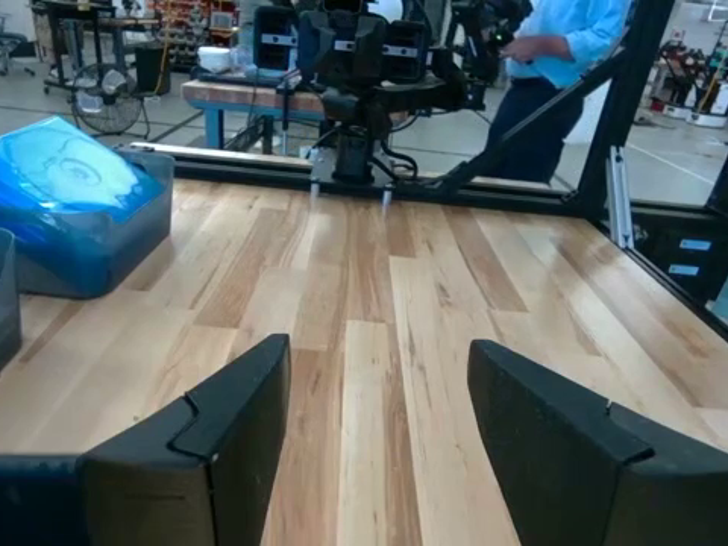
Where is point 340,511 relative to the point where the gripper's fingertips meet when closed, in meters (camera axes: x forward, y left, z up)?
(0.154, 0.019, -0.109)

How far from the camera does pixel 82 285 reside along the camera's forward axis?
409 millimetres

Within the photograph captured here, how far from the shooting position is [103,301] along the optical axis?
16.46 inches

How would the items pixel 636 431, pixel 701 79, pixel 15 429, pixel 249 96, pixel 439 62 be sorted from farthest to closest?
pixel 701 79
pixel 249 96
pixel 439 62
pixel 15 429
pixel 636 431

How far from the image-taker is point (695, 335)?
18.92 inches

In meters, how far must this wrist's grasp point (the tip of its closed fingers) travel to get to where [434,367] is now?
0.289

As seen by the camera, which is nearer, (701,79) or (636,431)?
(636,431)

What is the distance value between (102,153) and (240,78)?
153.7 cm

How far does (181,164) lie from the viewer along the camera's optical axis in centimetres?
74.3

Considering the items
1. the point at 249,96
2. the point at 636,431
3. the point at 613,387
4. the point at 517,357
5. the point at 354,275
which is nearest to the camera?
the point at 636,431

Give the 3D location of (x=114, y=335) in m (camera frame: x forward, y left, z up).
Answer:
(0.377, 0.196, -0.049)

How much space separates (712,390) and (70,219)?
53.2 centimetres

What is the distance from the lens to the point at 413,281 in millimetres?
518

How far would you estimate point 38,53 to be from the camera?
4629 mm

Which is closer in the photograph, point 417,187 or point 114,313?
point 114,313

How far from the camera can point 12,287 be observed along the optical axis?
1.085ft

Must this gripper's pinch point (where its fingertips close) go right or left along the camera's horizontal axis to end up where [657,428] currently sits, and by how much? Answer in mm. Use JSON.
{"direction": "right", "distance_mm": 35}

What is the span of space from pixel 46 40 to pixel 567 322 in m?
5.710

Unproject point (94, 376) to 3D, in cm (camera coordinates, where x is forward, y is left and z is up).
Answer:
(33.2, 18.8, -7.2)

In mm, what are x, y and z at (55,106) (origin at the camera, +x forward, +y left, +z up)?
(4132, 2673, 1437)

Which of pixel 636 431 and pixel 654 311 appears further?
pixel 654 311

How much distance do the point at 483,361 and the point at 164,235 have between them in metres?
0.508

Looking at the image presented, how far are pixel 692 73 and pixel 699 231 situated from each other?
4.203 metres

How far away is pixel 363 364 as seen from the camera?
38.3 cm

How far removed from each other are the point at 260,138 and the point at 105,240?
2449 millimetres

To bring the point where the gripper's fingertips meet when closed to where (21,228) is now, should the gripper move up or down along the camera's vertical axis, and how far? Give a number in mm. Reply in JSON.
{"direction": "up", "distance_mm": 56}

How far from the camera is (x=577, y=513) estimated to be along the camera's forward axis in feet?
0.229
